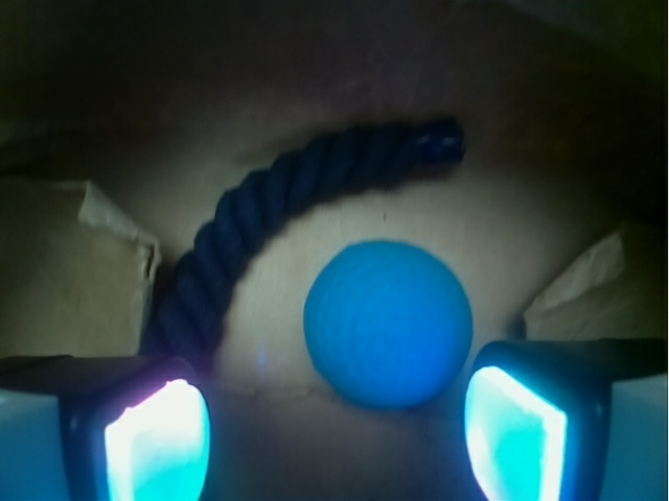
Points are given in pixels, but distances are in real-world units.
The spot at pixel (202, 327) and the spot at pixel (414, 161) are 76 mm apart.
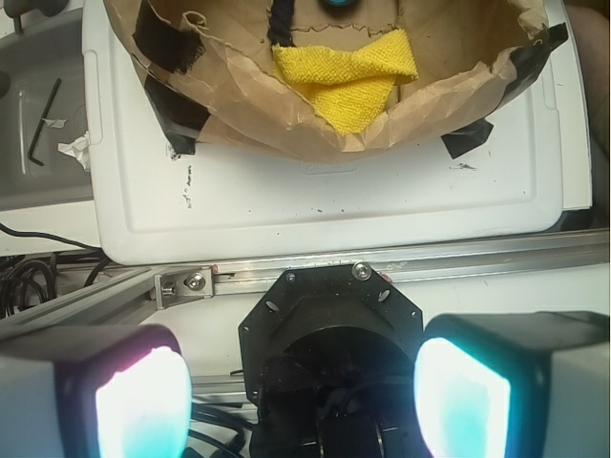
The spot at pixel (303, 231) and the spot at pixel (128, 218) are 178 mm apart.
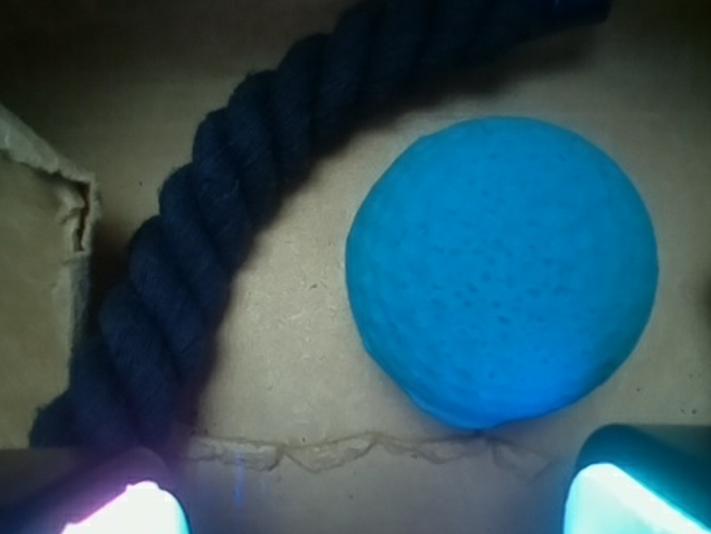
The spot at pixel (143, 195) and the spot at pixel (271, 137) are 28 mm apart.
